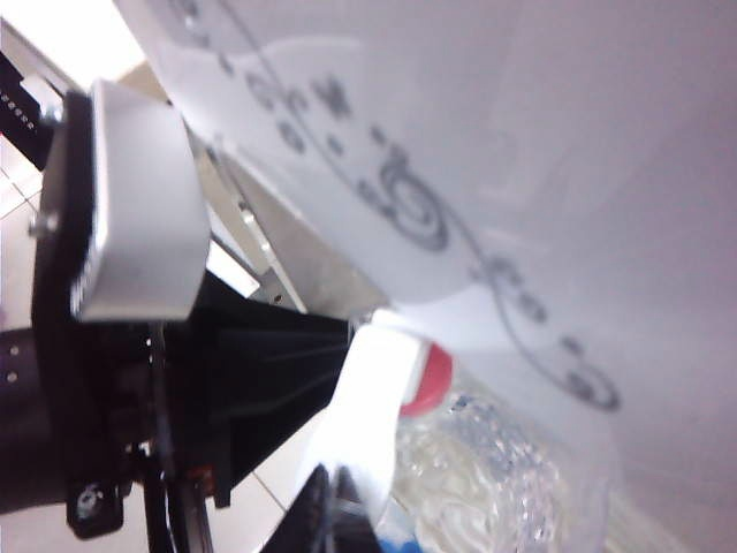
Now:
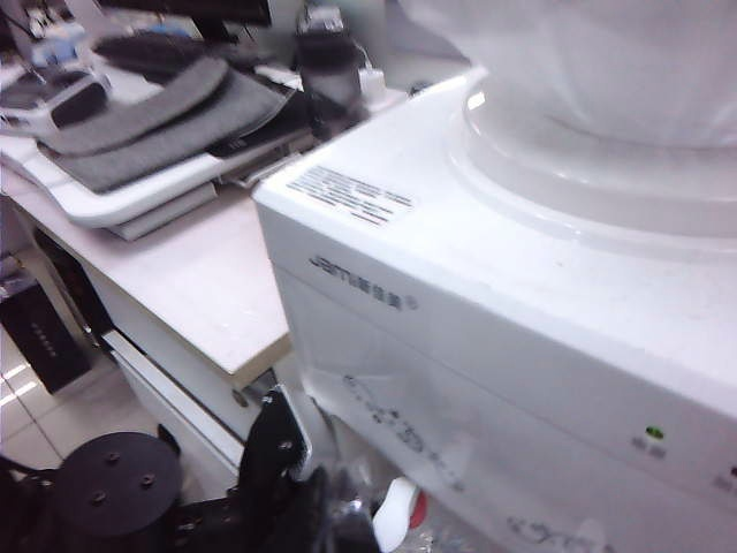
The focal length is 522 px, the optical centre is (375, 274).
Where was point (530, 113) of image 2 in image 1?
out of view
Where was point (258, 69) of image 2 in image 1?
out of view
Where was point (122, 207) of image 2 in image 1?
out of view
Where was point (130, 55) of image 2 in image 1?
out of view
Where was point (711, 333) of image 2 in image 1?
out of view
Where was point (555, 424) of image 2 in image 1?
out of view
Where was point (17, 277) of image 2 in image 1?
out of view
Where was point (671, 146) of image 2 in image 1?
out of view
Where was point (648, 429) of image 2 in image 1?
out of view
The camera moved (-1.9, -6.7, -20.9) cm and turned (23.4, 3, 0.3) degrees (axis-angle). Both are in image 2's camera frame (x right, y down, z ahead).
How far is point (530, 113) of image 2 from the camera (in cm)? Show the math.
In image 1: out of view, so can't triangulate
Depth ≈ 24.6 cm
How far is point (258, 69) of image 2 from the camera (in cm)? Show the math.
In image 1: out of view, so can't triangulate
Depth ≈ 91.4 cm
